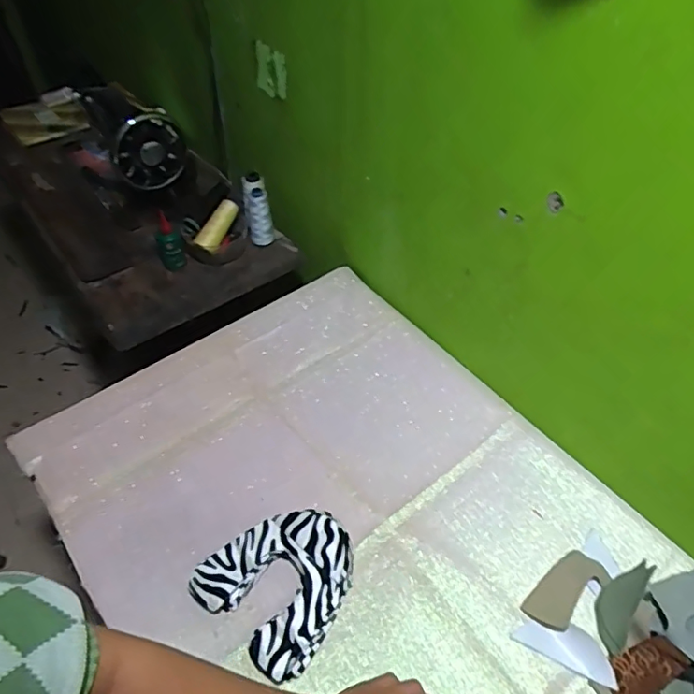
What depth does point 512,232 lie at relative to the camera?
675mm

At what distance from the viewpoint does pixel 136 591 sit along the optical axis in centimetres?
67.9

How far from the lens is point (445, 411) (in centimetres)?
82.1

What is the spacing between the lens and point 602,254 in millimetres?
598

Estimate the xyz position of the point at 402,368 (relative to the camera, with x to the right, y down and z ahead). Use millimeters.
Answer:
(90, 34, 878)

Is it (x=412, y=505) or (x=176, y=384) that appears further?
(x=176, y=384)

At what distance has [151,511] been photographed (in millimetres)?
715

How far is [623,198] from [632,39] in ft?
0.480

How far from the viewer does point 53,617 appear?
1.041ft

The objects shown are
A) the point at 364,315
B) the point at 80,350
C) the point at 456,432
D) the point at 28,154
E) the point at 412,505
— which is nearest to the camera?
the point at 412,505

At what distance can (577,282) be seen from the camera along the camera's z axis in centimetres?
63.1

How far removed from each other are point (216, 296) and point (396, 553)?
570 mm

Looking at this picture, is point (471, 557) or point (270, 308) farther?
point (270, 308)

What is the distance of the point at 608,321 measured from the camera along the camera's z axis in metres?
0.636

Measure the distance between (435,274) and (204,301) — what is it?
409 millimetres

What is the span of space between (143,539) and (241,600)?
6.20 inches

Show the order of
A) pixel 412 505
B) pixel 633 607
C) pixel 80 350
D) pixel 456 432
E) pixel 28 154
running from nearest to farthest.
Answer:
pixel 633 607 → pixel 412 505 → pixel 456 432 → pixel 28 154 → pixel 80 350

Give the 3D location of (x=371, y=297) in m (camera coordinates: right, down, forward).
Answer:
(0.045, -0.089, 0.982)

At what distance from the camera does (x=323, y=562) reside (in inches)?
25.22

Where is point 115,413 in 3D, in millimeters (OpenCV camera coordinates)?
(-350, 101, 818)

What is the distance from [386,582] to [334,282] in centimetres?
54.4

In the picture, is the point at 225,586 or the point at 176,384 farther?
the point at 176,384

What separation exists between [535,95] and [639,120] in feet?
0.354
